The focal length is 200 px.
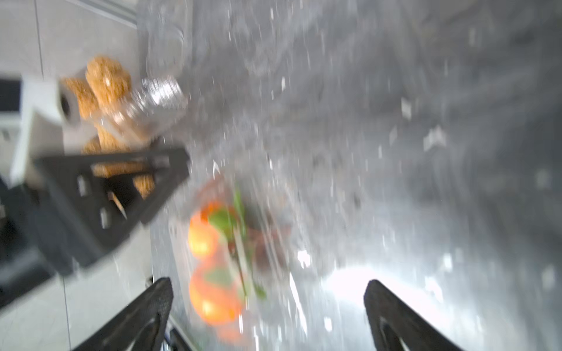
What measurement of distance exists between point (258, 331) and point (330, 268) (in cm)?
14.8

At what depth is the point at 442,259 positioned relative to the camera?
12.3 cm

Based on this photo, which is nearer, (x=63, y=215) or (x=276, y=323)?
(x=63, y=215)

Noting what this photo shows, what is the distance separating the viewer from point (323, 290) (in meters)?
0.18

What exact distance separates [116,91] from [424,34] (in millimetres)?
480

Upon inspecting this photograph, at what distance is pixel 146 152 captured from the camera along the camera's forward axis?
0.449 ft

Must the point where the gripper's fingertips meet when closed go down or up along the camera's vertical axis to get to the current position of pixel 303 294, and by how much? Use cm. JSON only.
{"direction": "down", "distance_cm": 6.1}

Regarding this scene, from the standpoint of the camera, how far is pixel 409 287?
0.446 feet

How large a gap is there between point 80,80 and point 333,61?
0.55m

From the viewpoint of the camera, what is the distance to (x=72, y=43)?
1.502ft

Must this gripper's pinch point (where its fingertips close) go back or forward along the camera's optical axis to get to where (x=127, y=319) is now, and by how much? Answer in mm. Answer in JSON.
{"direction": "back", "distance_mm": 30}

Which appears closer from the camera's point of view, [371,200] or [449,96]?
[449,96]

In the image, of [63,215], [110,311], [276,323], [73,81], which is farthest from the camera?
[110,311]

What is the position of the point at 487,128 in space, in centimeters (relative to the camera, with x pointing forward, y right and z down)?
(10.7, 11.8, -2.4)

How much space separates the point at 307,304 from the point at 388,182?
0.443ft

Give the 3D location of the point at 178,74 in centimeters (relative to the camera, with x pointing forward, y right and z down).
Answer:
(34.9, -16.3, -16.9)

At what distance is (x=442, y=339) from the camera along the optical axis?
0.207 ft

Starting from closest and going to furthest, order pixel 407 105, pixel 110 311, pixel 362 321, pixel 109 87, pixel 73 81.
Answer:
1. pixel 407 105
2. pixel 362 321
3. pixel 109 87
4. pixel 73 81
5. pixel 110 311

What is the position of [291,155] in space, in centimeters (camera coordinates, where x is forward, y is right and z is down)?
(19.6, 2.1, -1.9)

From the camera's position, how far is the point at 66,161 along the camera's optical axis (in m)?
0.11

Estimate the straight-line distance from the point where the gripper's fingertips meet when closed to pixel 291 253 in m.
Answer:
0.12

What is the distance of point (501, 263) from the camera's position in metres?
0.11

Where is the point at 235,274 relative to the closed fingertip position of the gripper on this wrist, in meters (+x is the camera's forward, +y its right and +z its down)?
(0.094, -0.035, 0.037)

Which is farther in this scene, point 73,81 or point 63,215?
point 73,81

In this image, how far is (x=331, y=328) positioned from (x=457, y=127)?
0.581ft

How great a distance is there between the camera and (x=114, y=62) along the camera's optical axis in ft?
1.23

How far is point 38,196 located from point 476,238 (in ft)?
0.79
